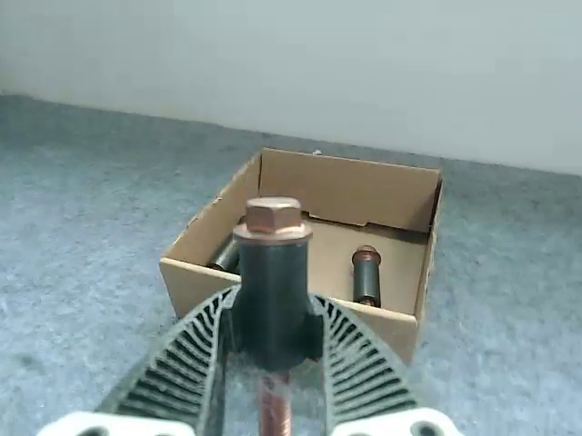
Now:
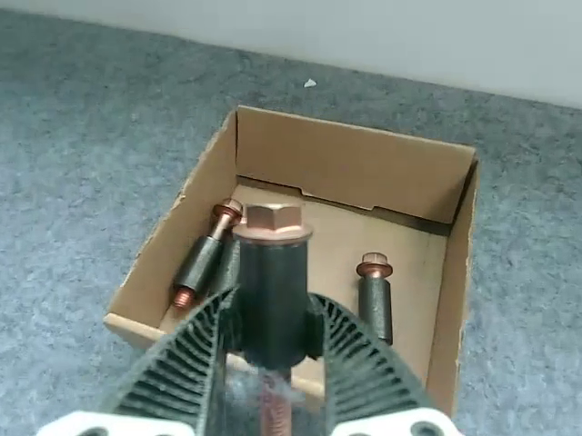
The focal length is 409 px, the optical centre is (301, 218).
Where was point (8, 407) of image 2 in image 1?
[64, 350]
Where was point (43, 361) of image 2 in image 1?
[94, 321]
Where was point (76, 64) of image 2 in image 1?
[135, 140]
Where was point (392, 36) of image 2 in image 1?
[380, 118]
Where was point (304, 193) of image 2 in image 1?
[311, 215]
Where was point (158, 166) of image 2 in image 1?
[196, 201]
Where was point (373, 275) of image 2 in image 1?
[365, 259]
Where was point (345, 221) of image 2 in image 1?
[343, 234]
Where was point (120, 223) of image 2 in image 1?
[163, 235]
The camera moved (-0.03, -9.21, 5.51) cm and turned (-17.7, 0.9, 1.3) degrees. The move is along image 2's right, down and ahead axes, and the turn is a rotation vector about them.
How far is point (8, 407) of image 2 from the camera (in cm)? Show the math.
In image 1: (64, 350)
Lens distortion: small
Without the rotation = (64, 350) rotated by (17.7, -0.9, -1.3) degrees = (69, 225)
Shift in y = 225 - 407 = -182 px
Pixels from centre = 225 - 218 = 7 px
Depth = (focal length * move down - pixels from centre * move ahead) / shift = (409 * (-9.21) - 7 * 5.51) / (-182) = (-3766.89 - 38.57) / (-182) = -3805.46 / (-182) = 20.9 cm
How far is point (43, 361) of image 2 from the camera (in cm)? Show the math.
In image 1: (94, 321)
Lens distortion: small
Without the rotation = (94, 321) rotated by (17.7, -0.9, -1.3) degrees = (93, 197)
Shift in y = 197 - 361 = -164 px
Pixels from centre = 197 - 218 = -21 px
Depth = (focal length * move down - pixels from centre * move ahead) / shift = (409 * (-9.21) - (-21) * 5.51) / (-164) = (-3766.89 - (-115.71)) / (-164) = -3651.18 / (-164) = 22.3 cm
